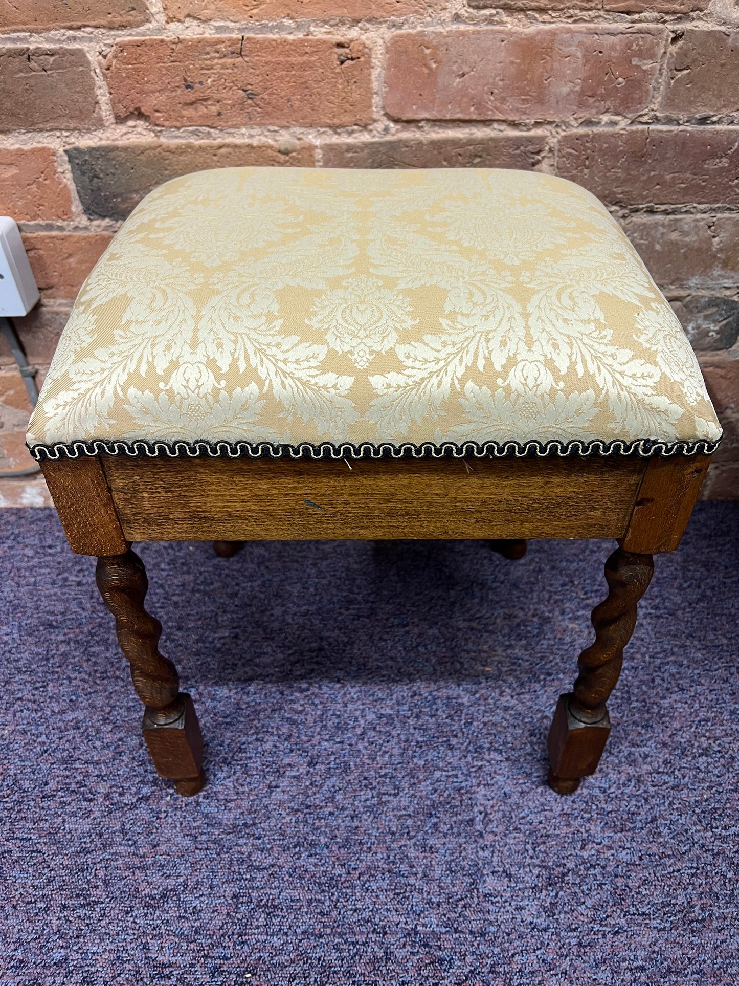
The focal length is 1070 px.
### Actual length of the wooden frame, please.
About 38.1 centimetres

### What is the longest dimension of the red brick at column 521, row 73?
About 21.8 centimetres

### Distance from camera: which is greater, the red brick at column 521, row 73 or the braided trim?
The red brick

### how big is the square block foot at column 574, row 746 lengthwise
About 7.4 centimetres

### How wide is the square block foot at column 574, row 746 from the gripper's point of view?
About 4.2 centimetres

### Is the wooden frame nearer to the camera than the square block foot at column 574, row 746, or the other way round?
The wooden frame

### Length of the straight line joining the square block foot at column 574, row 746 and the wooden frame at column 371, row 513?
About 26.7 centimetres

